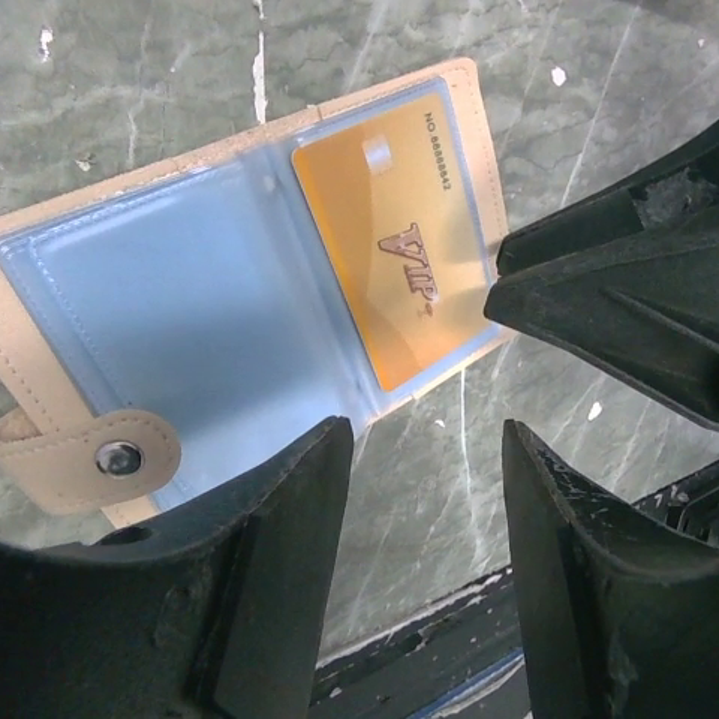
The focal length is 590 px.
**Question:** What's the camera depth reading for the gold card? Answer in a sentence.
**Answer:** The z-distance from the camera to the gold card is 18.0 centimetres.

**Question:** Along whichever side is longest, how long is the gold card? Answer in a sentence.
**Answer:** The estimated length of the gold card is 8.5 centimetres.

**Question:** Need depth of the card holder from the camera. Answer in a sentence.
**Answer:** The card holder lies at roughly 17.2 centimetres from the camera.

